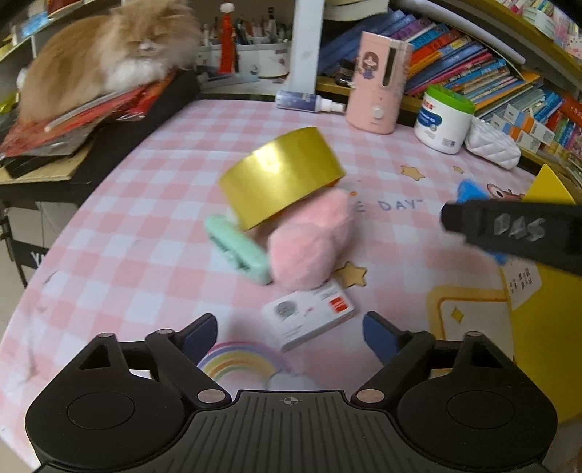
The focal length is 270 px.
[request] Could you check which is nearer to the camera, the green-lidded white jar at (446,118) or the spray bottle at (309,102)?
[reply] The green-lidded white jar, by the look of it.
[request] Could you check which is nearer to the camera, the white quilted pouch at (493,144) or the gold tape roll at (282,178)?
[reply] The gold tape roll, by the look of it.
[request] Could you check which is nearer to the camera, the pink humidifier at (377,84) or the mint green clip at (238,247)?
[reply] The mint green clip, by the look of it.
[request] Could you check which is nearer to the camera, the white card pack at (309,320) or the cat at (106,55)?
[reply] The white card pack, by the look of it.
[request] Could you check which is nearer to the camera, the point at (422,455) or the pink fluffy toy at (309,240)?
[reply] The point at (422,455), by the look of it.
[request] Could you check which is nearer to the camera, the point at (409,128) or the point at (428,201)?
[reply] The point at (428,201), by the look of it.
